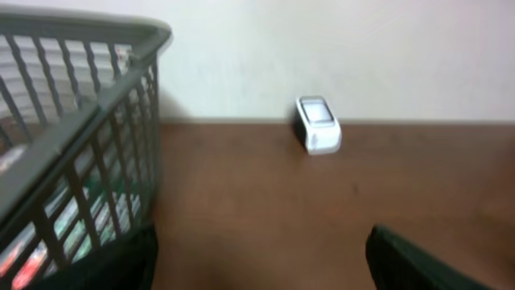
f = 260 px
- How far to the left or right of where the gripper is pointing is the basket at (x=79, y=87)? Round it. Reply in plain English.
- The off-center distance of the basket at (x=79, y=87) from the gripper centerline is 29 centimeters left.
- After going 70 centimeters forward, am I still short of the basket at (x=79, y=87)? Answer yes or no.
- no
